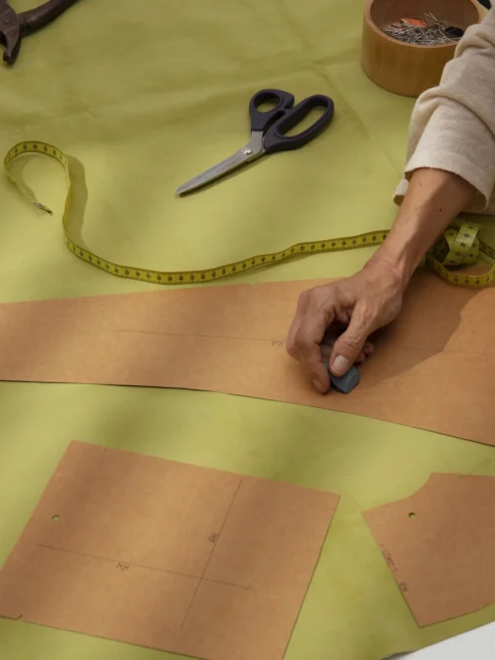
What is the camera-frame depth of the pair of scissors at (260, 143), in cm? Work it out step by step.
Edge pixels: (177, 188), (329, 124)
Actual span across the line of sight ~ 31.3 cm
Apparent span = sqrt((329 - 177)**2 + (188 - 124)**2) = 165 px
Focal length ~ 930 px
Distance = focal length * actual span / apparent span = 930 * 31.3 / 165 = 176.4 cm
